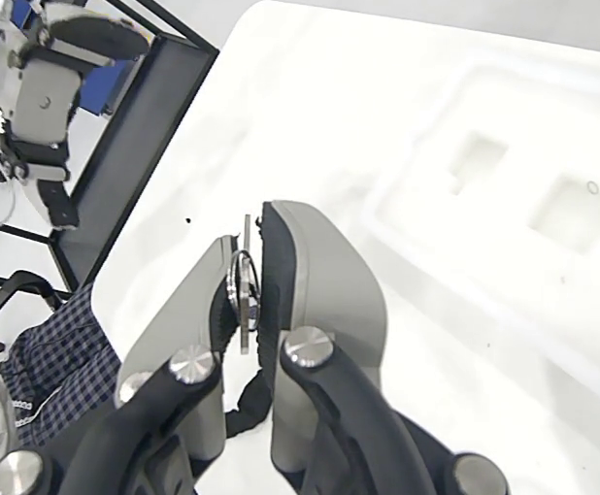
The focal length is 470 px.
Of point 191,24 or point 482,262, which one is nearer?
point 482,262

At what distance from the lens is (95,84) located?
2105mm

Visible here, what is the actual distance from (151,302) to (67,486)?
25.97 inches

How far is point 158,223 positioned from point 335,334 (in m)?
0.69

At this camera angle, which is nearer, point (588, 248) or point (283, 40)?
point (588, 248)

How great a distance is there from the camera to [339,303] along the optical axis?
0.10 m

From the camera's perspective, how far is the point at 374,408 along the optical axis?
3.09 inches

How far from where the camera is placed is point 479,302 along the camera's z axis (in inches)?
14.84

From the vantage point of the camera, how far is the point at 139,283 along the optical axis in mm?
725

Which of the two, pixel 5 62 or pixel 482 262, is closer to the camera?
pixel 5 62

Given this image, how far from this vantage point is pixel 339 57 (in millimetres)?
590

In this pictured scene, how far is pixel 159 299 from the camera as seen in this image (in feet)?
2.24

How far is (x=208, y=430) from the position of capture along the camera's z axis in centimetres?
8.8

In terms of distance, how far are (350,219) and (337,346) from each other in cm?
43.5

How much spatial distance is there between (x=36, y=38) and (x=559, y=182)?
0.39m

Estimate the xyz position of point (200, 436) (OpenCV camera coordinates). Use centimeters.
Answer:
(-1.9, 3.5, 8.7)

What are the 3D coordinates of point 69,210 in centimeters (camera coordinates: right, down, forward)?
(-15.7, -2.6, 30.3)
